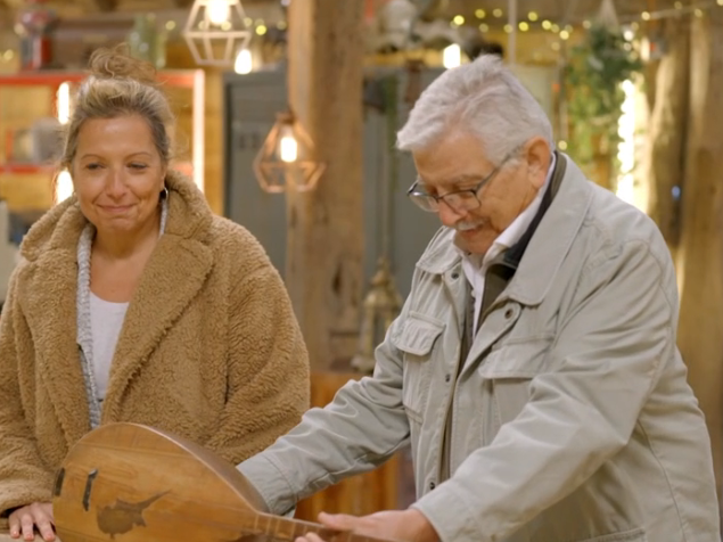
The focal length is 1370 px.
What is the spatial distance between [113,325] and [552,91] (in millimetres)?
3136

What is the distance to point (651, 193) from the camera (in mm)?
5195

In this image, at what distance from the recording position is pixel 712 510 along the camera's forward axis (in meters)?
1.93

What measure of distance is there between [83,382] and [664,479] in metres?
1.04

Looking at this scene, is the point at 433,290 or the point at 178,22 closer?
the point at 433,290

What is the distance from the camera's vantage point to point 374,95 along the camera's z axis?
5.40 m

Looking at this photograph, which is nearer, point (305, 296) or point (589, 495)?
point (589, 495)

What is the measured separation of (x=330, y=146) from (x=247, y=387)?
2771 millimetres

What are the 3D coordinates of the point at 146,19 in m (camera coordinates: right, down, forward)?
(-1.05, -1.22, 6.63)

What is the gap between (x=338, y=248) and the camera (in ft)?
16.9

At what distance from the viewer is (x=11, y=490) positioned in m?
2.31

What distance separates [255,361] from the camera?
2379 mm

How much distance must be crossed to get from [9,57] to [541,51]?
3478 mm

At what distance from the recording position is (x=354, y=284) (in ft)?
17.0

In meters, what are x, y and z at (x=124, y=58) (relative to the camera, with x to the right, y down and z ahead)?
(-0.42, -0.38, 2.45)

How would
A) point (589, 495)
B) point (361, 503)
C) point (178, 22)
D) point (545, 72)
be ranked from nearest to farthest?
point (589, 495), point (361, 503), point (545, 72), point (178, 22)

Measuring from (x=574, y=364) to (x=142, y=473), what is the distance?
0.64 metres

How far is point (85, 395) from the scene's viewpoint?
2.38 metres

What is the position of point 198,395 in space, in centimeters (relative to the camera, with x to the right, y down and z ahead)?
(-28, 22, 238)

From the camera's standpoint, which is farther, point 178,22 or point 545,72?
point 178,22

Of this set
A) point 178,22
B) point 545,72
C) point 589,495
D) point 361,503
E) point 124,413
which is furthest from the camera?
point 178,22

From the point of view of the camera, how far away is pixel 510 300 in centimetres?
189

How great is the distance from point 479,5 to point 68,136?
3952 mm
